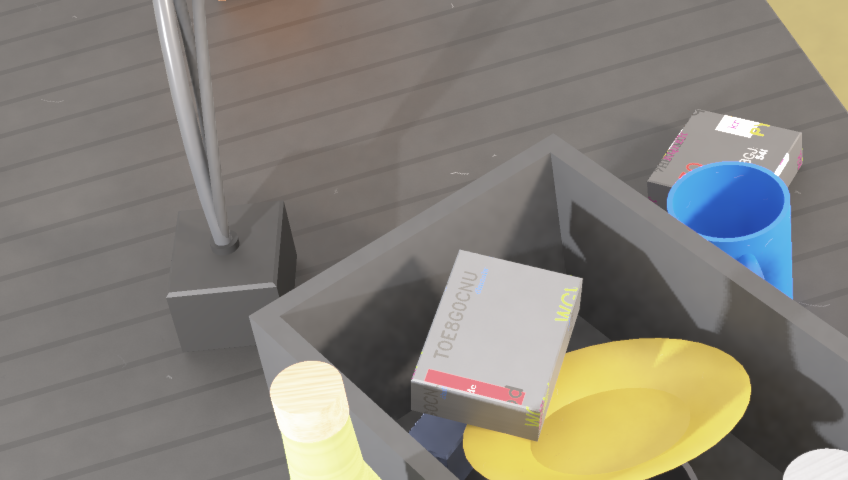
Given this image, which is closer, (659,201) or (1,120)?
(659,201)

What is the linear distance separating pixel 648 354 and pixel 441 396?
11.4 cm

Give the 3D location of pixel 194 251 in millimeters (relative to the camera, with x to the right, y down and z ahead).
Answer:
(-133, 7, 1202)

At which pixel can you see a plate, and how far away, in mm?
[622,414], 1022 mm

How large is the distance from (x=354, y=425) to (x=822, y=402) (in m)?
0.23

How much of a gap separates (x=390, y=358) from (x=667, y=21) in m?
0.39

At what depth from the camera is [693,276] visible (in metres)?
1.05

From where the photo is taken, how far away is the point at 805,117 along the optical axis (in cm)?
129.0

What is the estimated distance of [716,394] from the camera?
1002 millimetres

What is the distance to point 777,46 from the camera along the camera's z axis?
1.35 m

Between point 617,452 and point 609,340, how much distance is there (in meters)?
0.18

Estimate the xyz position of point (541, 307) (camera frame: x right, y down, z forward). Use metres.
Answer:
(0.059, 0.034, 1.038)

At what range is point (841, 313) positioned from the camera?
1.16 metres

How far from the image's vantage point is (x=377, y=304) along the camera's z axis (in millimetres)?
1086

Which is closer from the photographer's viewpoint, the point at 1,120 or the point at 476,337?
the point at 476,337

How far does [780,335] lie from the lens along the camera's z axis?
1007 millimetres

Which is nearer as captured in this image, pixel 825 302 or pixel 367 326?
pixel 367 326

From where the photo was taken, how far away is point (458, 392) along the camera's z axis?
1.01m
